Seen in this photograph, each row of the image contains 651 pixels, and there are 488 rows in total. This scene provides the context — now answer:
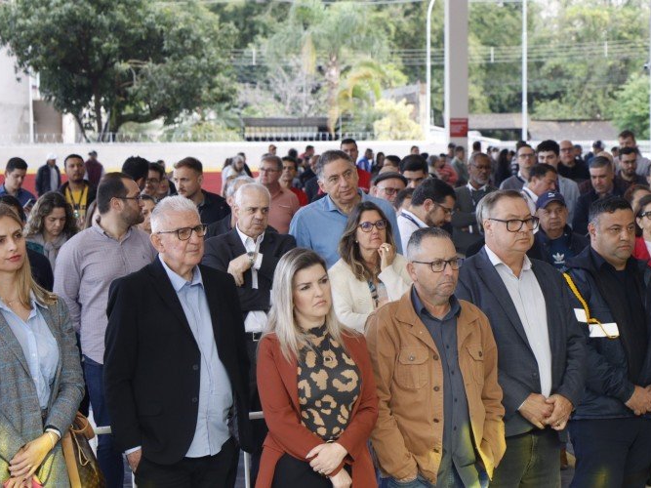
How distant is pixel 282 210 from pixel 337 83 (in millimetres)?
44184

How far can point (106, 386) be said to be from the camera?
491 cm

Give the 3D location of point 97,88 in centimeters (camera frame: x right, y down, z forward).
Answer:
(-826, -563, 4094)

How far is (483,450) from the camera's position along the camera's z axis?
509 centimetres

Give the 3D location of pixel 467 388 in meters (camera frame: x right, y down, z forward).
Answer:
(0.64, 0.65, 5.05)

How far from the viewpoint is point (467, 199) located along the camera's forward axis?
11.4 meters

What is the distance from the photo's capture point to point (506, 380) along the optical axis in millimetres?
5314

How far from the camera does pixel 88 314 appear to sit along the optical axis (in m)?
6.37

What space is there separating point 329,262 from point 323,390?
2.39m

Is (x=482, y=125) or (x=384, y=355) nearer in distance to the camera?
(x=384, y=355)

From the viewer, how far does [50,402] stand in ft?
16.0

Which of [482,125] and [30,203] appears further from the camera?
[482,125]

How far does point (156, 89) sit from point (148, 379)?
123 feet

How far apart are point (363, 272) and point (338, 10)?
4876 centimetres

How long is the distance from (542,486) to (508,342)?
72cm

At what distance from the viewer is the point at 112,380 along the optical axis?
489 centimetres

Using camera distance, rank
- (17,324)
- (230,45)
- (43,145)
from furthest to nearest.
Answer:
1. (230,45)
2. (43,145)
3. (17,324)

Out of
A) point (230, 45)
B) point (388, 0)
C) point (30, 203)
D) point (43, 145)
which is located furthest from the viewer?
point (388, 0)

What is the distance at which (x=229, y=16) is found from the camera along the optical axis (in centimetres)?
5681

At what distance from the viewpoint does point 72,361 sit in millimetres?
4959

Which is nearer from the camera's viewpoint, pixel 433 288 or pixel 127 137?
pixel 433 288

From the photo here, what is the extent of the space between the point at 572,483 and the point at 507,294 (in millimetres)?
1138

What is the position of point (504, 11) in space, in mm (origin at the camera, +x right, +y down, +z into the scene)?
(10107, -13174, 63511)
